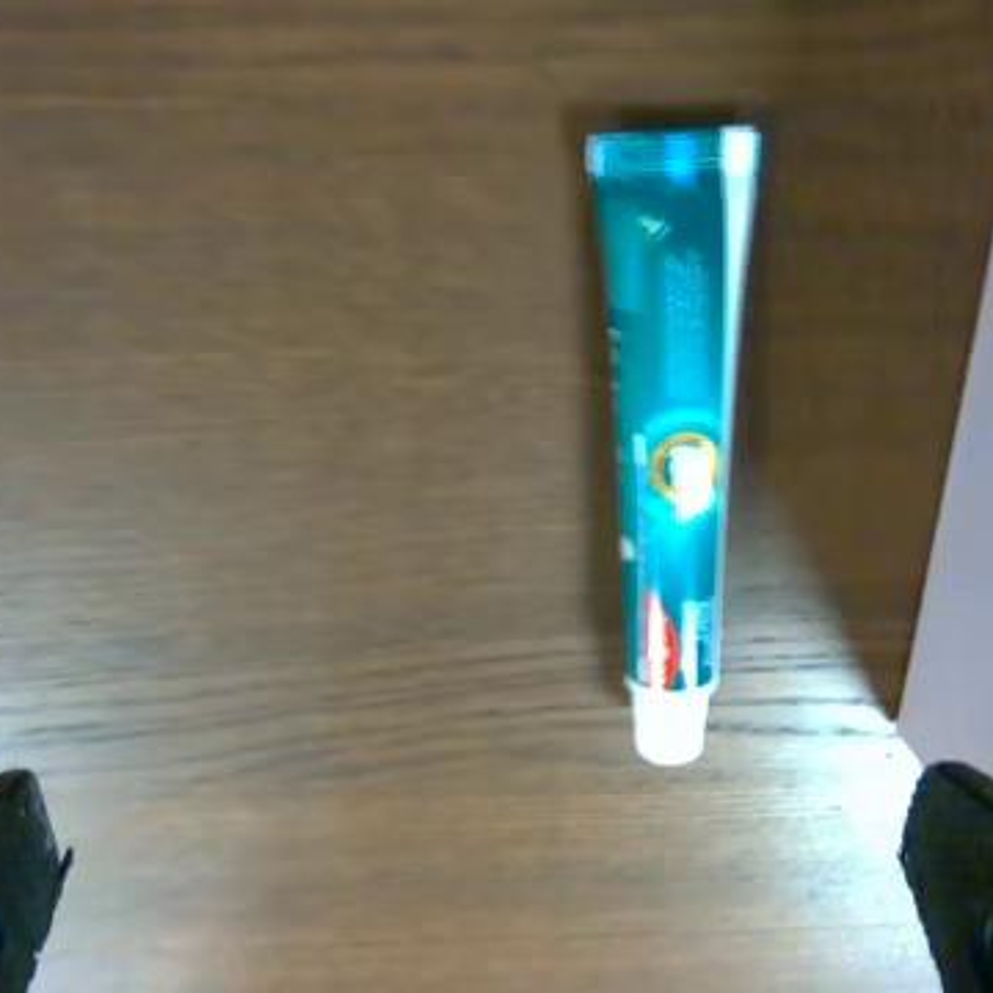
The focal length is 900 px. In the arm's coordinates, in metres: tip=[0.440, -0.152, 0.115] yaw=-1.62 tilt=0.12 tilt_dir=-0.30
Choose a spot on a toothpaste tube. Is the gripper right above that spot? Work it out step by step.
Toothpaste tube: pixel (674, 177)
Where the gripper would land: (474, 465)
Gap right in the picture ≈ 0.041 m
Gap up in the picture ≈ 0.065 m
Picture right, in the arm's axes = (cos(yaw), sin(yaw)) = (cos(-1.62), sin(-1.62)) = (-0.049, -0.999)
Picture up, in the arm's axes = (-sin(yaw), cos(yaw)) = (0.999, -0.049)
Move = gap right × picture right + gap up × picture up = 0.041 × (-0.049, -0.999) + 0.065 × (0.999, -0.049) = (0.063, -0.044) m
New position = tip + move = (0.440, -0.152) + (0.063, -0.044) = (0.503, -0.196) m
Length of the move = √(0.063² + (-0.044)²) = 0.077 m
Lined up (within 0.02 m)? 0.077 ≥ 0.02, so no
